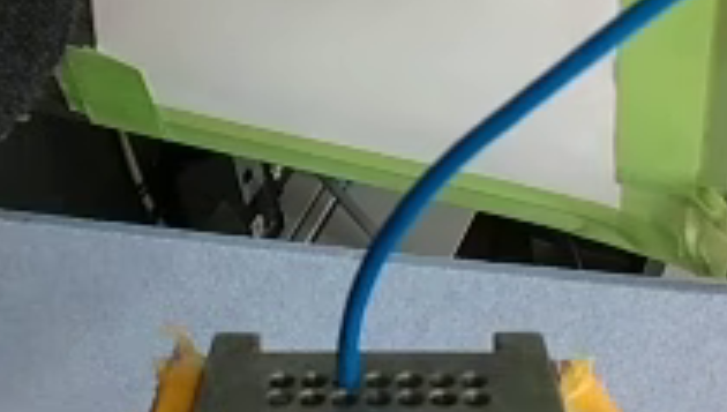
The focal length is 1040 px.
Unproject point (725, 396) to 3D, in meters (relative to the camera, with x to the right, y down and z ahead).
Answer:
(0.161, 0.085, 0.464)

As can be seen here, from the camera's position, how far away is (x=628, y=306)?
1.459 feet

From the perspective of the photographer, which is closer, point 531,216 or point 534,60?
point 534,60

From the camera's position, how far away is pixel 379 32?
41.6cm

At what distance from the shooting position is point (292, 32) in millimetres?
444

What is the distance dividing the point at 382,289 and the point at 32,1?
0.658 ft

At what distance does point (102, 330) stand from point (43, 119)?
284 millimetres

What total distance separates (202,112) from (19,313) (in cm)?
15.8

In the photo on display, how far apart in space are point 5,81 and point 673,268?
0.298m

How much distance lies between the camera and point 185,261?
0.491 meters

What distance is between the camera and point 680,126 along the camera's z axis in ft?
1.249

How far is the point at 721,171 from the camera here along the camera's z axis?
387 millimetres

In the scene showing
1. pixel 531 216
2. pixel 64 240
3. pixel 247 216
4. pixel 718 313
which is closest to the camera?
pixel 718 313

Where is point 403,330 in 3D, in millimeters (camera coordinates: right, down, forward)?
(18, 58, 478)

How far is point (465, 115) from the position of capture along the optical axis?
42.8 cm

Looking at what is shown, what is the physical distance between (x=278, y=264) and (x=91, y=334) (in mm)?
143

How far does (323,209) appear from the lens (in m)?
1.078

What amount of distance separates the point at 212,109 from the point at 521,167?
0.159 meters

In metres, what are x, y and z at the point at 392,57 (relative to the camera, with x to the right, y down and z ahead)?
(0.012, -0.060, 0.423)

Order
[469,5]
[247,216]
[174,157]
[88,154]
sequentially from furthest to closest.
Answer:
[247,216] > [174,157] > [88,154] > [469,5]

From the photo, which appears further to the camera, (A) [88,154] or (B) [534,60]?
(A) [88,154]

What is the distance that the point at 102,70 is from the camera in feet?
1.728

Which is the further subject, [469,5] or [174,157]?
[174,157]
